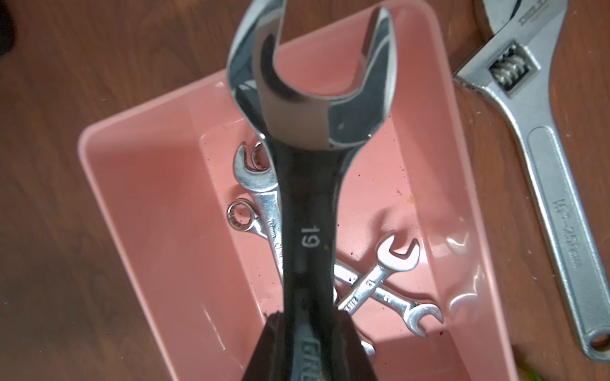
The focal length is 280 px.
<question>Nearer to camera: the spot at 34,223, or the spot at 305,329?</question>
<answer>spot at 305,329</answer>
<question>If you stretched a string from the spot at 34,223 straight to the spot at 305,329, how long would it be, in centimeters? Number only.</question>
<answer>28.2</answer>
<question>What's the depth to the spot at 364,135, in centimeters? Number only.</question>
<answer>7.1</answer>
